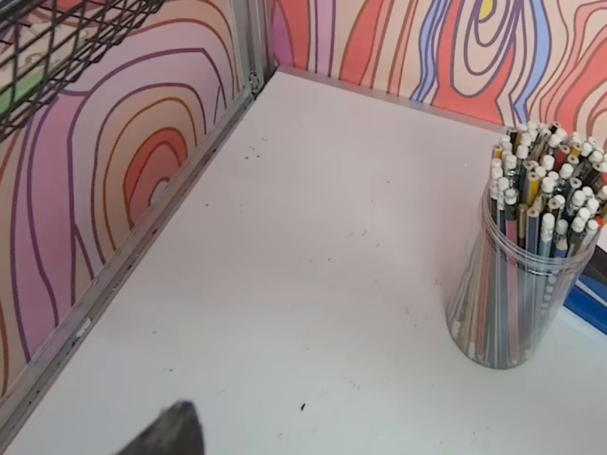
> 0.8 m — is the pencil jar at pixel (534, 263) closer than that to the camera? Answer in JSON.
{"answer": true}
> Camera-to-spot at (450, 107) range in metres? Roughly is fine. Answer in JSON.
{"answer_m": 0.61}
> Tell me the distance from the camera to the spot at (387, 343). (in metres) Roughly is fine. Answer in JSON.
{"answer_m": 0.43}
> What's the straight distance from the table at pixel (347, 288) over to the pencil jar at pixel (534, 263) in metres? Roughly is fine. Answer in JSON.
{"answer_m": 0.20}
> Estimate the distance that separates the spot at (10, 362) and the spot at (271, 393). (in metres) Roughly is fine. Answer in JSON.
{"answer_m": 0.19}
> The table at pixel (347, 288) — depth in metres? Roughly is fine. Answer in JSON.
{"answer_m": 0.47}
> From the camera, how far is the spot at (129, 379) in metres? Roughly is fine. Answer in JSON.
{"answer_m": 0.44}
